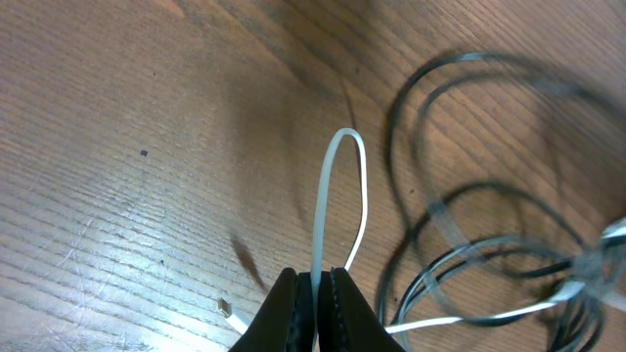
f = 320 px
distance camera pixel (179, 231)
(A) 18 cm
(B) 12 cm
Answer:
(A) 18 cm
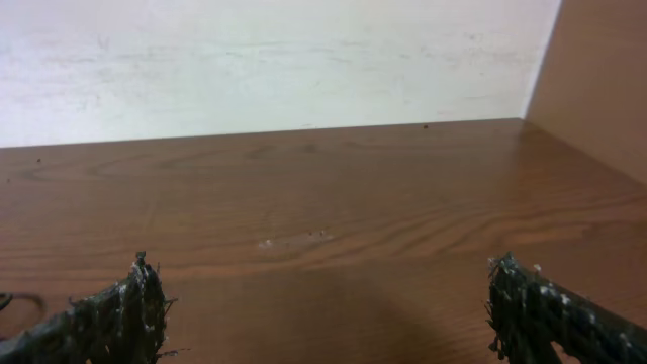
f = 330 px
distance camera pixel (526, 207)
(A) 40 cm
(B) 14 cm
(C) 24 cm
Answer:
(A) 40 cm
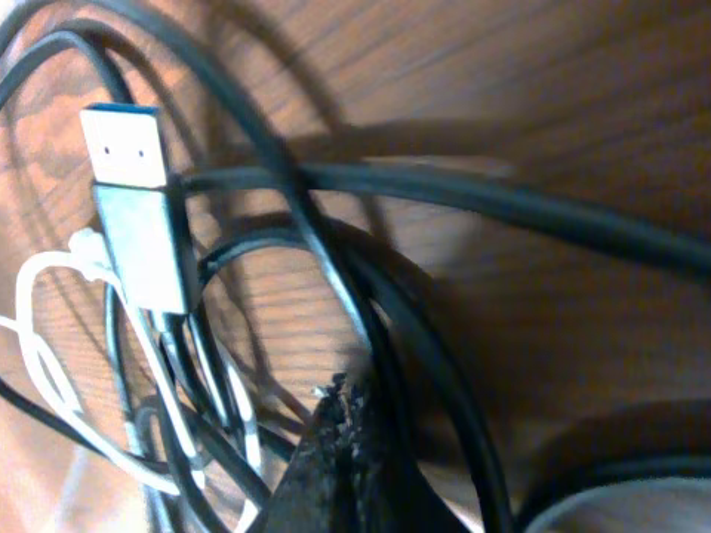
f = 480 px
distance camera pixel (89, 468)
(A) 46 cm
(B) 27 cm
(C) 15 cm
(D) 9 cm
Answer:
(B) 27 cm
